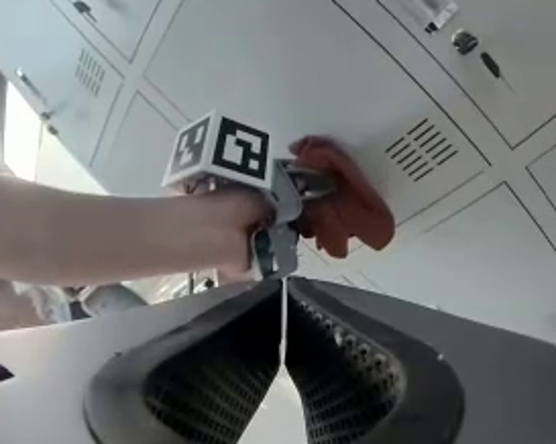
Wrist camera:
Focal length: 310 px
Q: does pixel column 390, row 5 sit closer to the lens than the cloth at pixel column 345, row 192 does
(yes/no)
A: Yes
